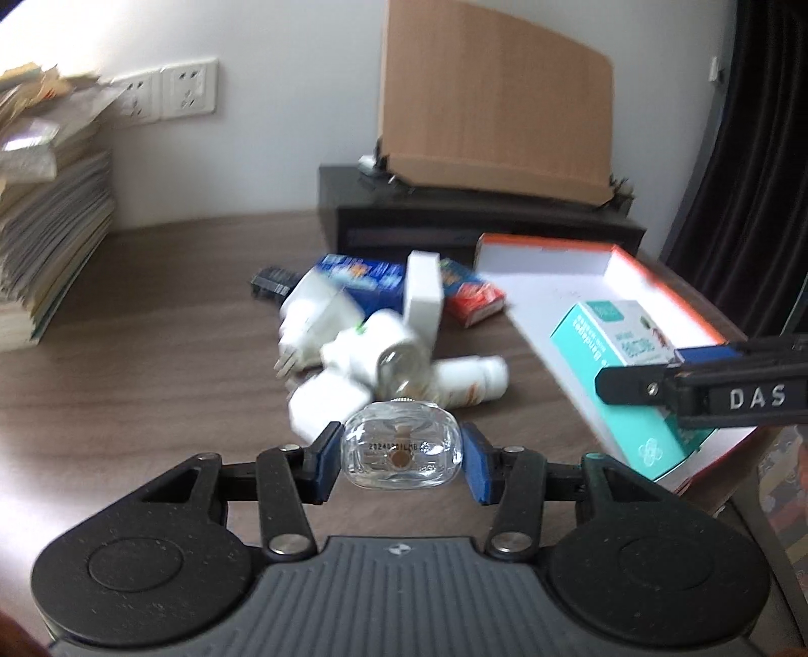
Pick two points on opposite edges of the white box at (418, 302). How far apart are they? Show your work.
Real size ≈ 3.0 cm
Endpoints: (403, 302), (443, 304)
Size in pixels = √((443 − 403)² + (304 − 302)²) = 40 px
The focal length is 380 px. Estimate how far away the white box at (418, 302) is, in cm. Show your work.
Depth = focal length × real size ÷ size in pixels = 380 × 3.0 ÷ 40 = 28.5 cm
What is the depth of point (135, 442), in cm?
20.5
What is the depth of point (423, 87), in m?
0.378
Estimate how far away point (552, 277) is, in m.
0.450
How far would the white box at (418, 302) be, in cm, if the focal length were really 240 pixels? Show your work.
Depth = focal length × real size ÷ size in pixels = 240 × 3.0 ÷ 40 = 18.0 cm
